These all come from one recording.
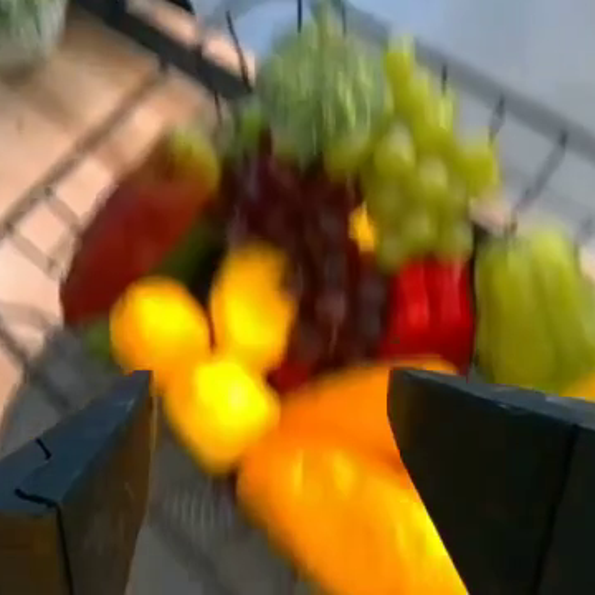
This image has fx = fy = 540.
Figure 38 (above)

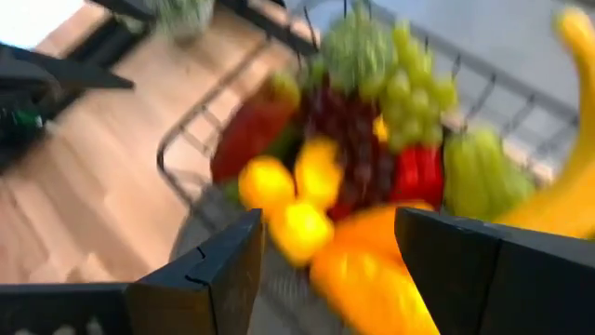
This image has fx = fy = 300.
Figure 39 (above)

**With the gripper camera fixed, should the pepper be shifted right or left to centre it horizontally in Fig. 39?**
left

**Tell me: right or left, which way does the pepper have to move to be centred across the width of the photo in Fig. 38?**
left

